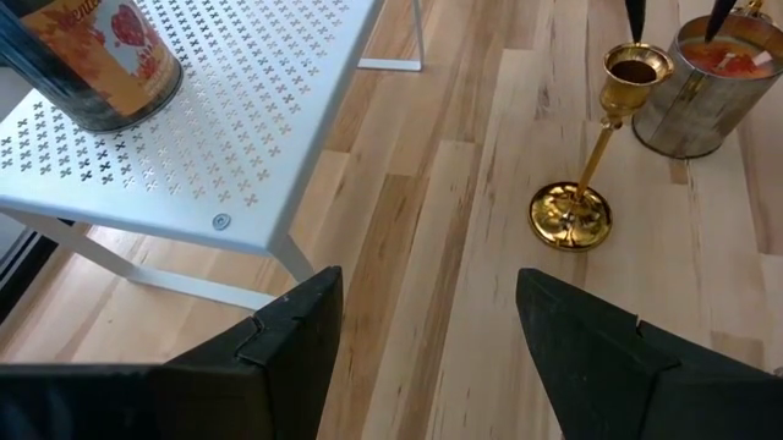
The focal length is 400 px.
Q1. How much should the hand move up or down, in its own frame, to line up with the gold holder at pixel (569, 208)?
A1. Down: 4.5 cm

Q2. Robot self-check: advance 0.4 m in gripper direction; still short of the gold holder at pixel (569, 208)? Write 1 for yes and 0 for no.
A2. 0

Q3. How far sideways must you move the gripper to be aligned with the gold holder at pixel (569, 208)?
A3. Right: 13.4 cm

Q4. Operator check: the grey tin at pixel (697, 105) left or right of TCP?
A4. Right

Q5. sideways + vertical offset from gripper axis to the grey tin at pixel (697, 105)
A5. Right: 23.0 cm, then up: 3.7 cm

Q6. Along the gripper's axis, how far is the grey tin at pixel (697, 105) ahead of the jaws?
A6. About 22.9 cm

